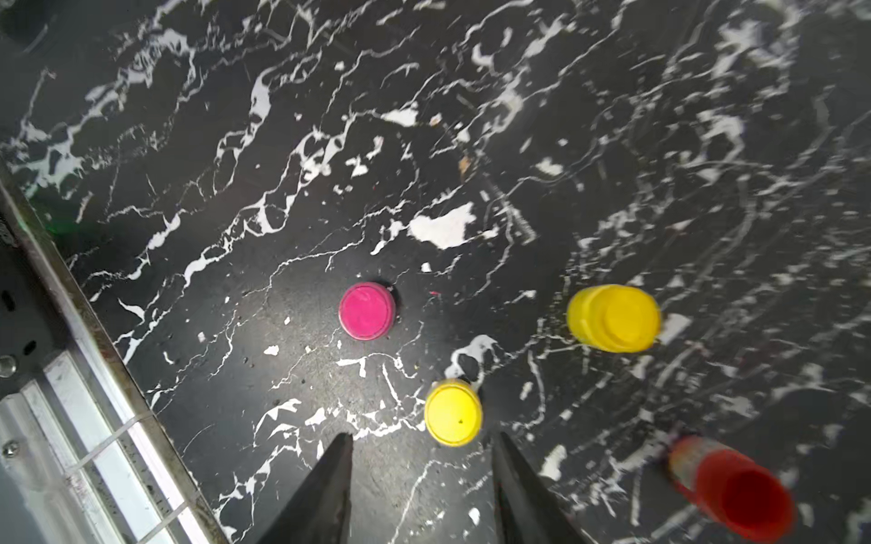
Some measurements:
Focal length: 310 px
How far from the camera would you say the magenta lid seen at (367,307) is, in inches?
7 inches

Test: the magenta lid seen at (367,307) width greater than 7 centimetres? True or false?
false

